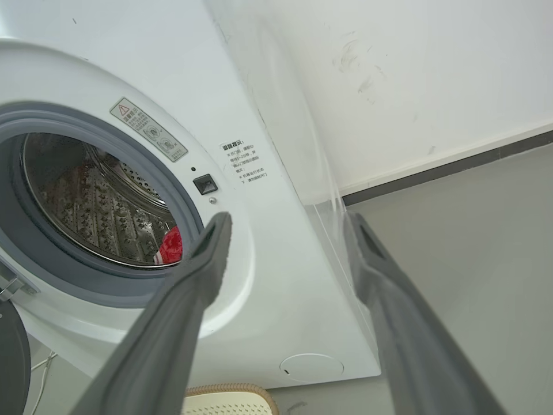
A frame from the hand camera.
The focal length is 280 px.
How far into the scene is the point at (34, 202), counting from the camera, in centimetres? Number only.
48.5
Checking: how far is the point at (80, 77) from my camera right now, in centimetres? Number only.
27.6
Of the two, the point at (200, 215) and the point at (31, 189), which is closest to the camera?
point at (200, 215)
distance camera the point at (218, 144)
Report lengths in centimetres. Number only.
28.1
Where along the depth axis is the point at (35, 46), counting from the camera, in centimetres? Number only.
25.1
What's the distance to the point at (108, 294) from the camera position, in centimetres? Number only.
48.1
